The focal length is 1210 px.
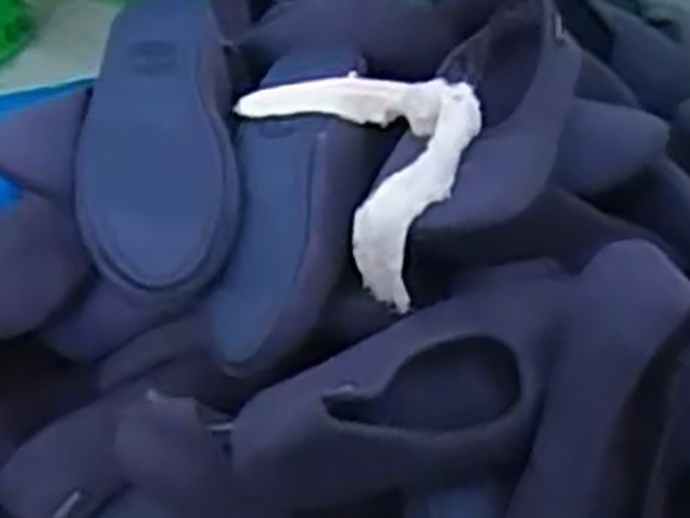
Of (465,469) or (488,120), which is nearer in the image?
(465,469)

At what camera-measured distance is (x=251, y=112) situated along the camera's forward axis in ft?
2.700

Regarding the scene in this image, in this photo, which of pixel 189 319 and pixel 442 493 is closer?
pixel 442 493

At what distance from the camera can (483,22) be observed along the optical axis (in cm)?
85.9

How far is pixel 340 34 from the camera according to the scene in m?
0.878

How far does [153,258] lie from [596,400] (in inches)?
11.12

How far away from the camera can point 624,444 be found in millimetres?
704

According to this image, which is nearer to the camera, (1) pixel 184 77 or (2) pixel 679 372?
(2) pixel 679 372

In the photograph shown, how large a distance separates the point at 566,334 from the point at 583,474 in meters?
0.082

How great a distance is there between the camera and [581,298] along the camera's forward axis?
0.718 meters

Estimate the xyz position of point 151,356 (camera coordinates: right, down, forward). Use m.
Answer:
(-0.133, 0.067, 0.842)

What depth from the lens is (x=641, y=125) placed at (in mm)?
871

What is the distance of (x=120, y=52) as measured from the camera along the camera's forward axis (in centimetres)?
84.6

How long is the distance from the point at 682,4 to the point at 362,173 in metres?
0.662

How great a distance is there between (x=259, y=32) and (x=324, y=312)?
26.3 cm

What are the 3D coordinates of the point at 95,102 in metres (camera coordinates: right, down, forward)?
(-0.166, -0.104, 0.810)

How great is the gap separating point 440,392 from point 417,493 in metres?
0.070

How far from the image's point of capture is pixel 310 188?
78.6 cm

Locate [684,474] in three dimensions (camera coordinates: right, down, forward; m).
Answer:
(0.196, 0.124, 0.697)

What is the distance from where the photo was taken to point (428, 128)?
0.758m

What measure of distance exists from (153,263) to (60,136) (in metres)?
0.121
